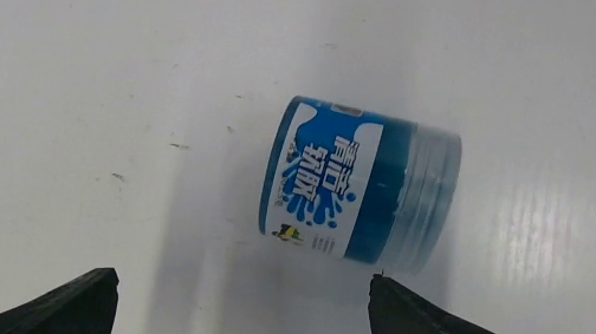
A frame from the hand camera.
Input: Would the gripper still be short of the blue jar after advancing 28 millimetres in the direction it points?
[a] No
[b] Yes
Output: [b] Yes
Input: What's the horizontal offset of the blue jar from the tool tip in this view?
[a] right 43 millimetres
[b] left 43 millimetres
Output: [a] right 43 millimetres
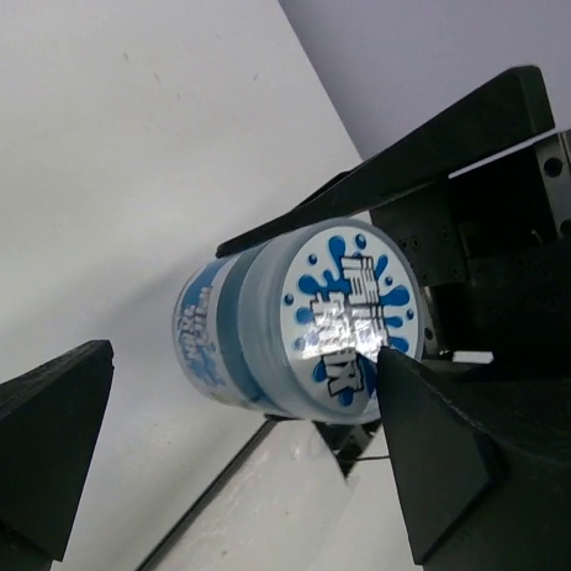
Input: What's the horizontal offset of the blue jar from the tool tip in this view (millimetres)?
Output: Right 12 millimetres.
